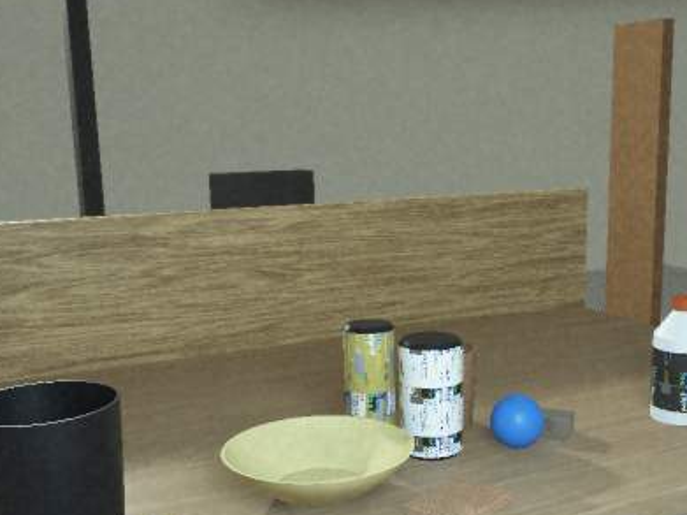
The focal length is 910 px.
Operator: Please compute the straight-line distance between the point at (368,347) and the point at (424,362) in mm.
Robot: Approx. 63 mm.
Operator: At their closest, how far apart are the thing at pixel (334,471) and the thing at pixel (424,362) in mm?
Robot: Approx. 27 mm.
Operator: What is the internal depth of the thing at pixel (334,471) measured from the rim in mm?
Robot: Approx. 39 mm.
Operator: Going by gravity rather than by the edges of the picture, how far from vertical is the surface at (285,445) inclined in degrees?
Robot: Approx. 49 deg.
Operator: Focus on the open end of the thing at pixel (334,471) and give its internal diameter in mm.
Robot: Approx. 172 mm.
